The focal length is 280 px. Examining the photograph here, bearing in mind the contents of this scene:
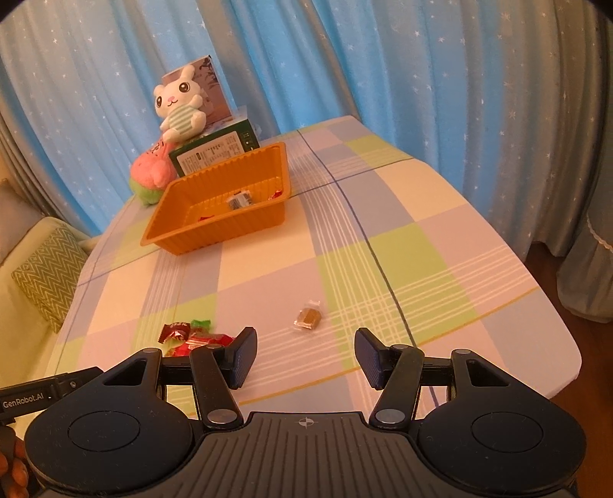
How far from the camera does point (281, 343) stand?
0.30m

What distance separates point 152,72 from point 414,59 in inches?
34.51

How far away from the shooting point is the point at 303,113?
0.88 metres

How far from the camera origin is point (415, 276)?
0.32 m

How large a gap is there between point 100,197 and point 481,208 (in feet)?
5.89

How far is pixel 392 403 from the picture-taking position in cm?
6.2

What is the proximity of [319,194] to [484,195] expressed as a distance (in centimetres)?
90.1

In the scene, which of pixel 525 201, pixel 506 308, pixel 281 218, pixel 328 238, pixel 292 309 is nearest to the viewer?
pixel 506 308

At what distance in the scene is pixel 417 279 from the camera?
1.020 ft

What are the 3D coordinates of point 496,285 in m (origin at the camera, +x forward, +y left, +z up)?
(0.268, -0.212, -0.024)

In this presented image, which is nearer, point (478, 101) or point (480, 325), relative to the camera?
point (480, 325)

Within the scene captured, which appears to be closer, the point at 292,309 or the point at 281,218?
the point at 292,309

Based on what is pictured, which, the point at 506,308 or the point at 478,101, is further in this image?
the point at 478,101

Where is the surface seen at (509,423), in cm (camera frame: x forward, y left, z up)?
(4.6, -4.6, -3.6)

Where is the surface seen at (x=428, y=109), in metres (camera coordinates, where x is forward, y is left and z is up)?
(0.748, -0.384, 0.487)

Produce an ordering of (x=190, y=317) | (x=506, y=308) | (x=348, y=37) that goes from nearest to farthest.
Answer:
(x=506, y=308) → (x=190, y=317) → (x=348, y=37)

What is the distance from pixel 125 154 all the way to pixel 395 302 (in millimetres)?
1187

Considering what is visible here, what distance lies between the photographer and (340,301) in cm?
32.2

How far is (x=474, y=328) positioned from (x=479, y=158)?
3.054 ft

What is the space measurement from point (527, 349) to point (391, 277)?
17.7cm

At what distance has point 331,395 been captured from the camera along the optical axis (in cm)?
24.6

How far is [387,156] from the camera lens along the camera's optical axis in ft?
1.74

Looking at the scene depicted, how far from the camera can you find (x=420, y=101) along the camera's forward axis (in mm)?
738
